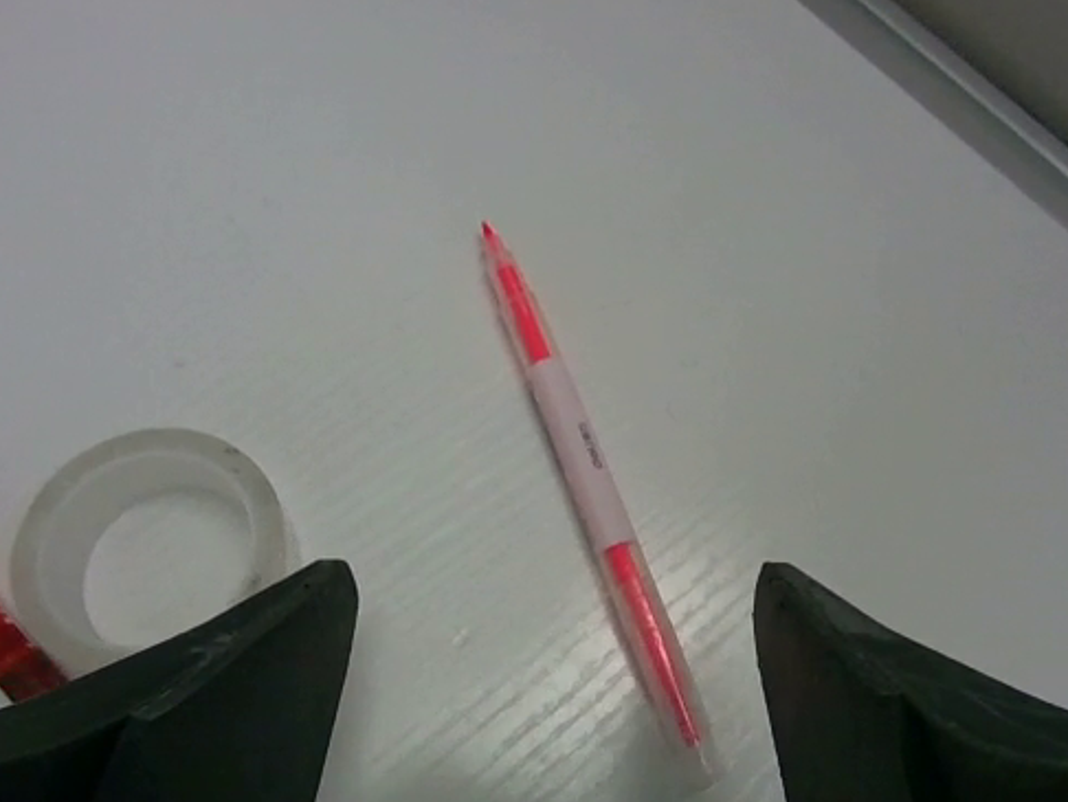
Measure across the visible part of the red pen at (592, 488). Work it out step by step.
Real size ≈ 14.2 cm
Edge pixels: (495, 231), (705, 784)
Size in pixels = √((705 - 495)² + (784 - 231)²) = 592 px
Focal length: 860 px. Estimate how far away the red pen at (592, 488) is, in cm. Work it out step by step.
Distance from the camera = focal length · real size / size in pixels = 860 · 14.2 / 592 = 20.6 cm
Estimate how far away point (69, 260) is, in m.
0.21
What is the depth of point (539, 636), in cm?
18.6
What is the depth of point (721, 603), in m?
0.20
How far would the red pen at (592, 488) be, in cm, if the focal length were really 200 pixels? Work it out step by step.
Distance from the camera = focal length · real size / size in pixels = 200 · 14.2 / 592 = 4.8 cm
